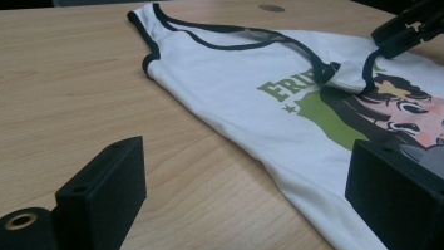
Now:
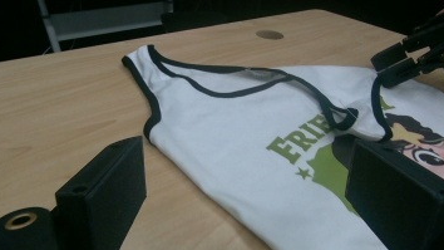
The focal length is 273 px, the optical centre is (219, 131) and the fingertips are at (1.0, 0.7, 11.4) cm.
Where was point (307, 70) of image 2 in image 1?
[304, 35]
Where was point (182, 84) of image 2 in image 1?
[183, 36]
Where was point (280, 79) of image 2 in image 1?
[277, 40]
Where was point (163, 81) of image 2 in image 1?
[164, 32]
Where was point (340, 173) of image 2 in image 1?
[325, 112]
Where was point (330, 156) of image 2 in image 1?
[317, 99]
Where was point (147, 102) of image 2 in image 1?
[148, 48]
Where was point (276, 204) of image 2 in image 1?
[260, 127]
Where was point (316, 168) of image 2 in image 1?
[302, 106]
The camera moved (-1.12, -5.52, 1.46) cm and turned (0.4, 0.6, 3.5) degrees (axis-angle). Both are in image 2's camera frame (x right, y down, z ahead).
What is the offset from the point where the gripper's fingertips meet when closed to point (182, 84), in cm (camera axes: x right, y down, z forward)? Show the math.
Same point in image 1: (183, 36)
Lens distortion: small
Corrected for the turn = (183, 36) rotated by (-0.4, -0.6, -3.5) degrees = (175, 40)
Parallax in y = 40 - 84 = -44 px
Pixels from centre = 40 - 131 = -91 px
Depth = (focal length × move down - pixels from centre × move ahead) / parallax = (273 × (-5.52) - (-91) × 1.46) / (-44) = (-1506.96 - (-132.86)) / (-44) = -1374.1 / (-44) = 31.2 cm
Right of the camera = (x - centre x) × depth / focal length = (182 - 219) × 31.2 / 273 = -4.2 cm
Down from the camera = (y - centre y) × depth / focal length = (84 - 131) × 31.2 / 273 = -5.4 cm
Offset = (right, down, depth) - fingertips = (-4.2, -5.4, 31.2) - (1.0, 0.7, 11.4) = (-5.2, -6.1, 19.8) cm
Between the fingers? no
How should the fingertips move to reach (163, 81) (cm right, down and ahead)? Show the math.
Same point in image 1: (164, 32)
Lens distortion: small
Corrected for the turn = (164, 32) rotated by (-0.4, -0.6, -3.5) degrees = (155, 38)
Parallax in y = 38 - 81 = -43 px
Pixels from centre = 38 - 131 = -93 px
Depth = (focal length × move down - pixels from centre × move ahead) / parallax = (273 × (-5.52) - (-93) × 1.46) / (-43) = (-1506.96 - (-135.78)) / (-43) = -1371.18 / (-43) = 31.9 cm
Right of the camera = (x - centre x) × depth / focal length = (163 - 219) × 31.9 / 273 = -6.5 cm
Down from the camera = (y - centre y) × depth / focal length = (81 - 131) × 31.9 / 273 = -5.8 cm
Offset = (right, down, depth) - fingertips = (-6.5, -5.8, 31.9) - (1.0, 0.7, 11.4) = (-7.5, -6.5, 20.5) cm
Between the fingers? no
